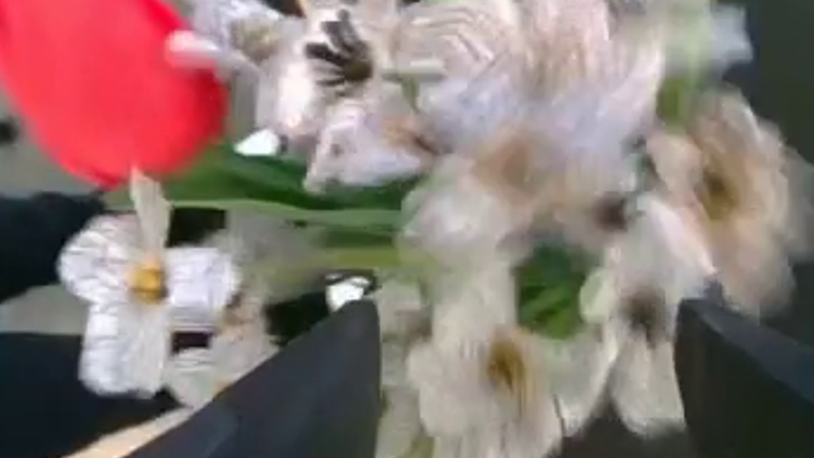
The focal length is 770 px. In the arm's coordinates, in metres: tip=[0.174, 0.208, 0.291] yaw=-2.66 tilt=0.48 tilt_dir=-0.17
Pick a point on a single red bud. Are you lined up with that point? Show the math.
Single red bud: pixel (88, 55)
Where the gripper would land: (721, 198)
Offset right in the image ≈ -0.079 m
Offset up in the image ≈ 0.041 m
Image right, in the arm's axes = (cos(yaw), sin(yaw)) = (cos(-2.66), sin(-2.66)) = (-0.886, -0.463)
Image up, in the arm's axes = (-sin(yaw), cos(yaw)) = (0.463, -0.886)
Move = offset right · image right + offset up · image up = -0.079 · (-0.886, -0.463) + 0.041 · (0.463, -0.886) = (0.089, 0.000) m
Target = tip + move = (0.174, 0.208) + (0.089, 0.000) = (0.263, 0.208) m
Length of the move = √(0.089² + 0.000²) = 0.089 m
Lined up (within 0.02 m)? 0.089 ≥ 0.02, so no
